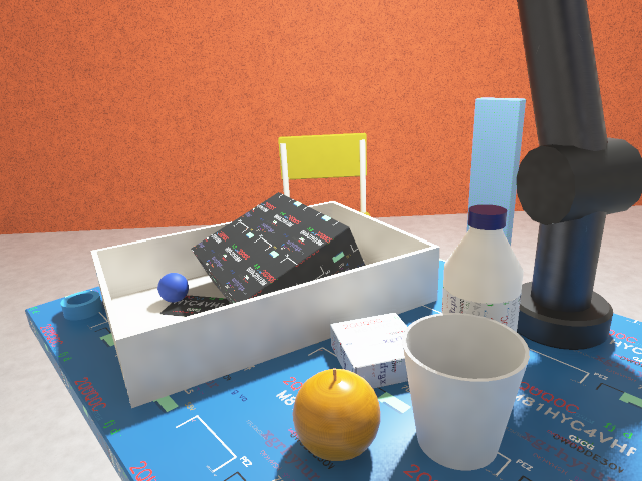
Tell me how far it is between the card at (194, 305) and the cup at (458, 405).
(A) 18.8 centimeters
(B) 39.7 centimeters
(C) 8.9 centimeters
Answer:
(B) 39.7 centimeters
Estimate how far from the lens the box at (372, 348) is.
(A) 18.3 centimeters
(B) 46.4 centimeters
(C) 29.1 centimeters
Answer:
(B) 46.4 centimeters
Which of the card at (194, 305) or the cup at (458, 405) is the shorter distance from the camera?
(A) the cup
(B) the card
Answer:
(A) the cup
Calculate the distance from the spot at (5, 324) to the box at (372, 348).
(A) 256.2 centimeters
(B) 1139.3 centimeters
(C) 421.3 centimeters
(D) 692.9 centimeters
Answer:
(A) 256.2 centimeters
In this picture, how far from the camera is the spot at (281, 160)?
(A) 366.1 centimeters
(B) 138.3 centimeters
(C) 85.0 centimeters
(D) 225.0 centimeters
Answer:
(D) 225.0 centimeters
Along the viewing direction, how far away is the spot at (446, 473)?
(A) 35.5 centimeters
(B) 21.2 centimeters
Answer:
(A) 35.5 centimeters
